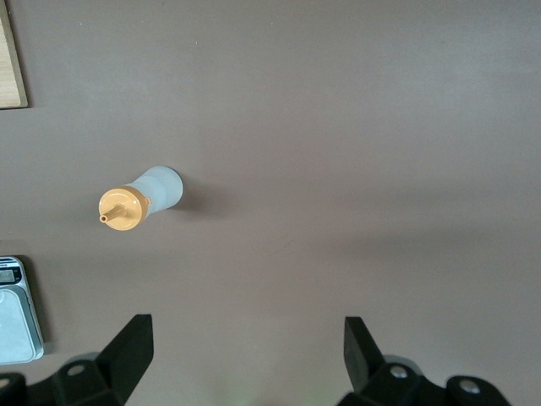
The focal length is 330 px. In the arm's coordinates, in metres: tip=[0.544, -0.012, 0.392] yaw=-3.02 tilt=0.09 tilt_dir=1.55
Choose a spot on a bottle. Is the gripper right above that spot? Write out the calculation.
Bottle: pixel (156, 190)
Spot straight below the gripper: (266, 192)
Error right in the image ≈ -0.145 m
Error up in the image ≈ 0.022 m
Image right, in the arm's axes = (cos(yaw), sin(yaw)) = (cos(-3.02), sin(-3.02)) = (-0.993, -0.121)
Image up, in the arm's axes = (-sin(yaw), cos(yaw)) = (0.121, -0.993)
Move = error right × image right + error up × image up = -0.145 × (-0.993, -0.121) + 0.022 × (0.121, -0.993) = (0.147, -0.004) m
Goal = tip + move = (0.544, -0.012) + (0.147, -0.004) = (0.691, -0.016) m
Length of the move = √(0.147² + (-0.004)²) = 0.147 m
Lined up (within 0.02 m)? 0.147 ≥ 0.02, so no
